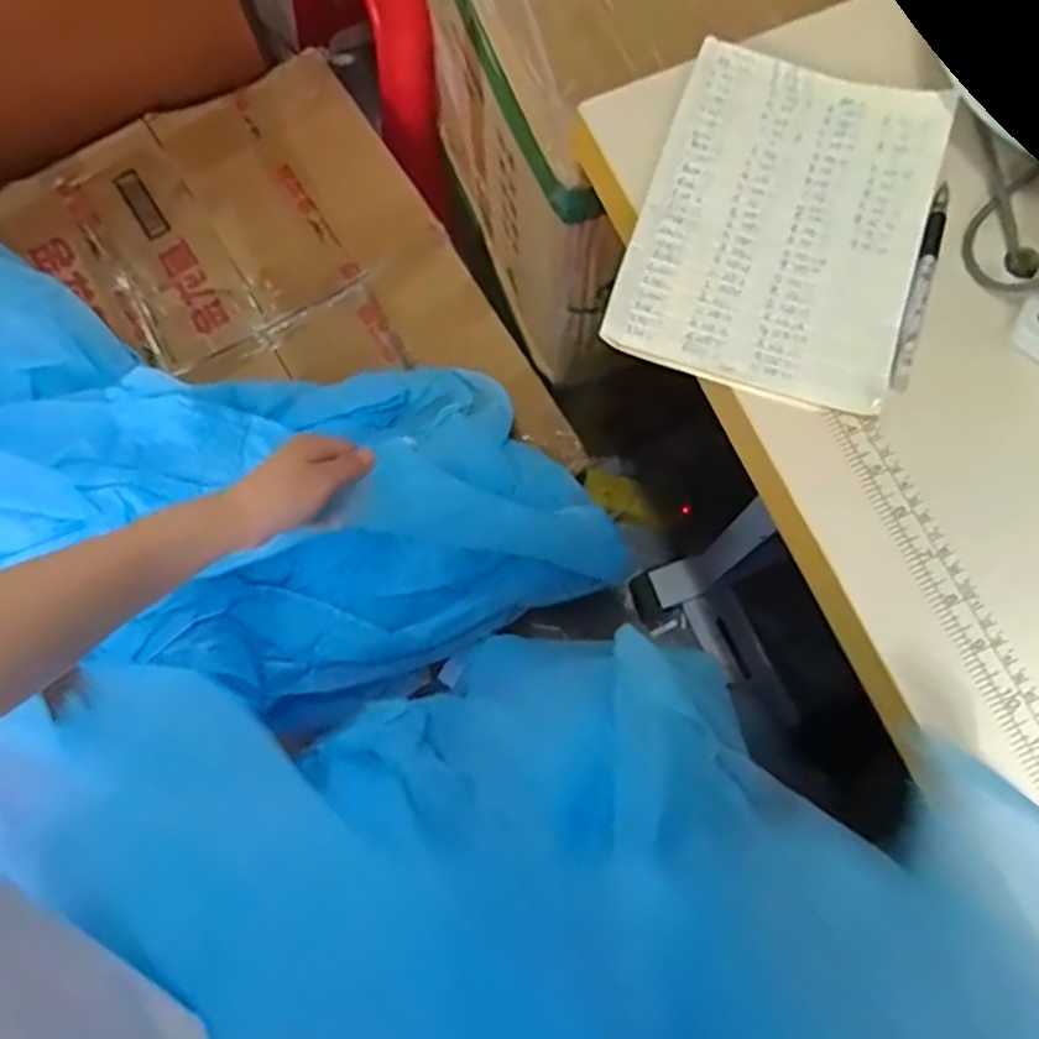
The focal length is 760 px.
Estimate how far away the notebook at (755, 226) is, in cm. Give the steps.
Endpoints: (815, 71), (737, 389)
True size ≈ 18.6 cm
Apparent size = sqrt((815 - 737)^2 + (389 - 71)^2) = 327 px
Depth = focal length * true size / apparent size = 760 * 18.6 / 327 = 43.2 cm
